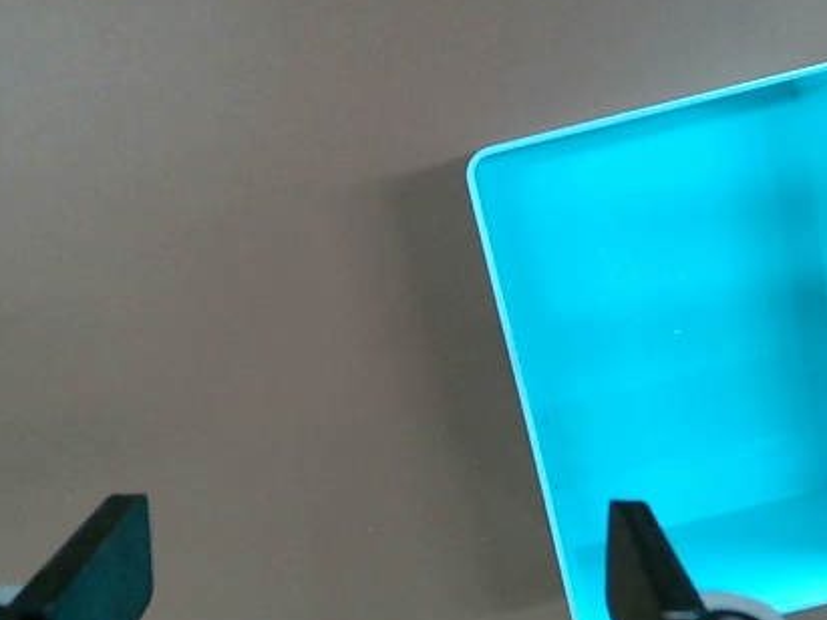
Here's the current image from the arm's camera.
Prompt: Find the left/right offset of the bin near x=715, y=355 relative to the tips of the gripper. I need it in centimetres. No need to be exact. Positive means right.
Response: 21

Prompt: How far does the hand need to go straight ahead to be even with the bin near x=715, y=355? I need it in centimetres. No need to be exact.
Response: 37

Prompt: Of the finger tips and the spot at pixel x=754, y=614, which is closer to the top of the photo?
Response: the finger tips

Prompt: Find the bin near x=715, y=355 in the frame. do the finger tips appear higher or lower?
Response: lower

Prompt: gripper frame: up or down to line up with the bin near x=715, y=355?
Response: down

